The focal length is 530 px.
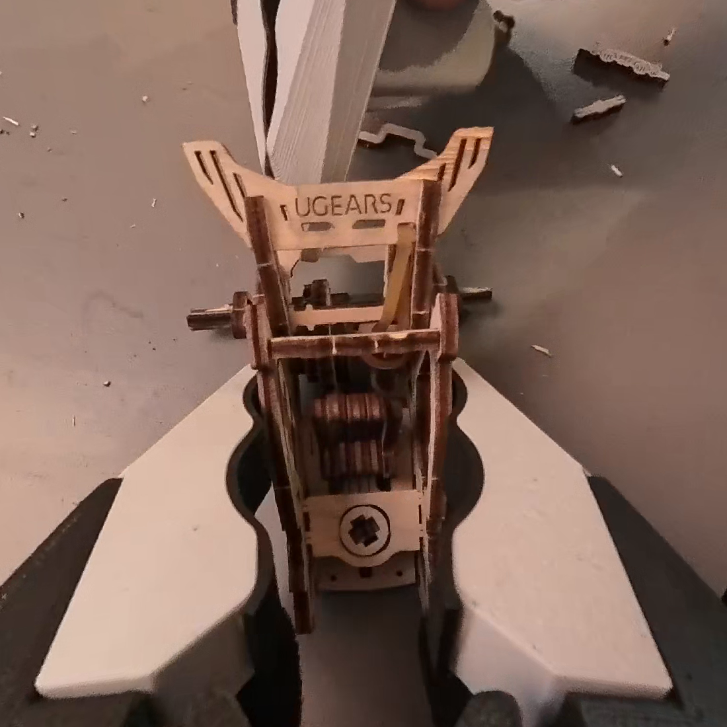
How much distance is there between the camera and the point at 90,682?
0.06 m

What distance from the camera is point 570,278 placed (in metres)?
0.17

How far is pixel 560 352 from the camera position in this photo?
0.544 ft

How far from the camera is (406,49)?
135mm

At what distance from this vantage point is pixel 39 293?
0.18m

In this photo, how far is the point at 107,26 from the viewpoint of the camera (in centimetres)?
22.0

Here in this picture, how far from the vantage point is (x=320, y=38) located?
11.8 cm
